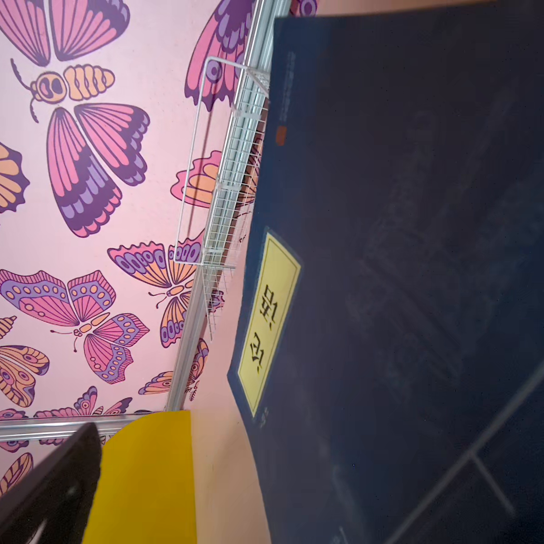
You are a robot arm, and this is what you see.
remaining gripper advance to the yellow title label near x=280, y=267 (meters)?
Looks like 0.063 m.

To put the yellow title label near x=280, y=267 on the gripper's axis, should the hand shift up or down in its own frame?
You'd move up.

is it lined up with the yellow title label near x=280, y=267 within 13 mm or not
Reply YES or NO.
NO.

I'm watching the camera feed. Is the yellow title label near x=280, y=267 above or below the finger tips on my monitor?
In the image, the yellow title label near x=280, y=267 is above the finger tips.

